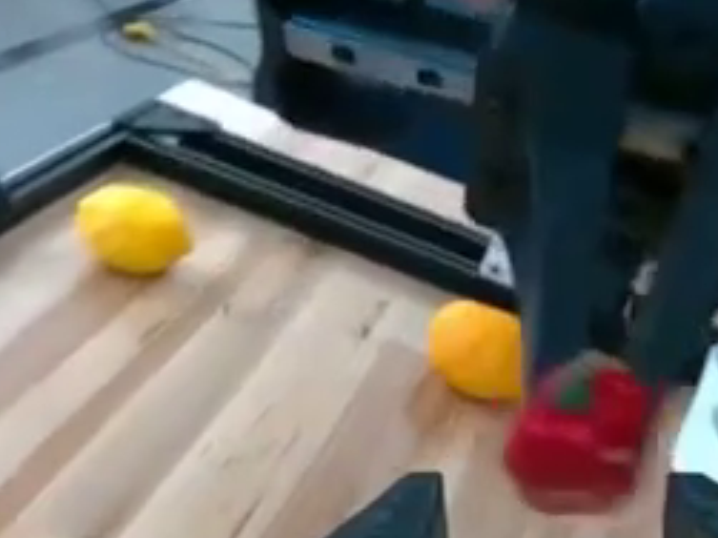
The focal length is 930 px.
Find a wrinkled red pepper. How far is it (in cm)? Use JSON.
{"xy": [584, 419], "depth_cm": 15.0}
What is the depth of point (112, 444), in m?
0.465
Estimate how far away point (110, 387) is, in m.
0.497
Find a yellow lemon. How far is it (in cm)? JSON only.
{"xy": [127, 218], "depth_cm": 56.2}
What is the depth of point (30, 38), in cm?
289.3
